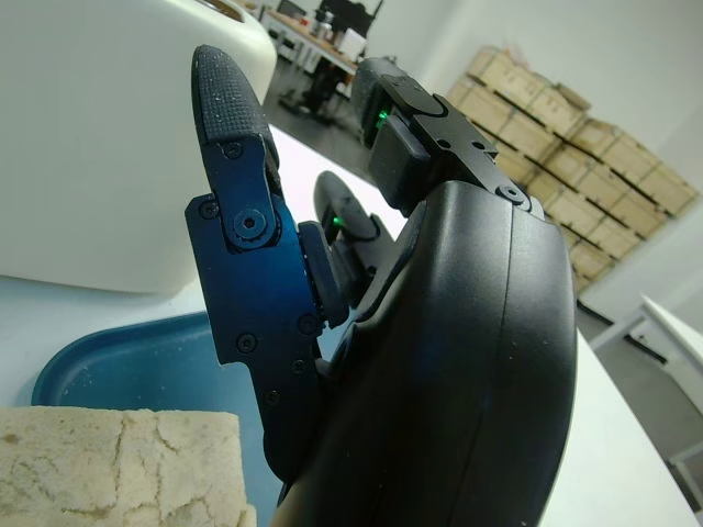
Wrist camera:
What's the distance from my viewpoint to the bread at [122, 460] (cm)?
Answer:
about 13.0 cm
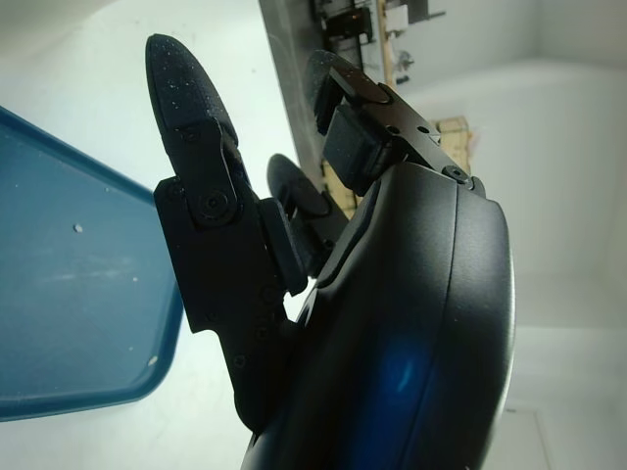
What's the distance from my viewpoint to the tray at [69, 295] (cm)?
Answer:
about 19.8 cm
